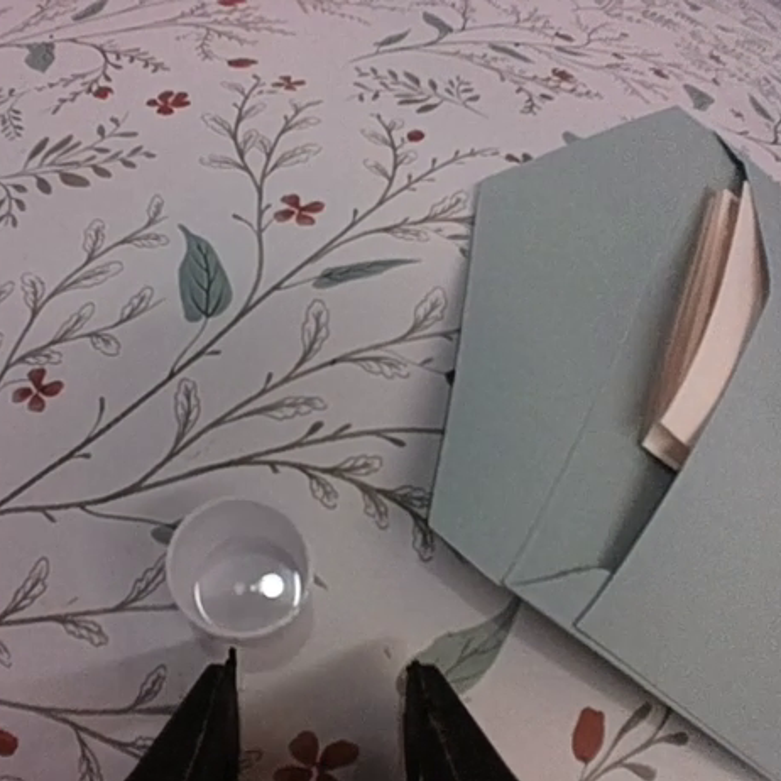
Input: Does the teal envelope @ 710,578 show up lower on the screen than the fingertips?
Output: No.
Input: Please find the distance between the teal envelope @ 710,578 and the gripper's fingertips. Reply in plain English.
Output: Estimated at 82 mm.
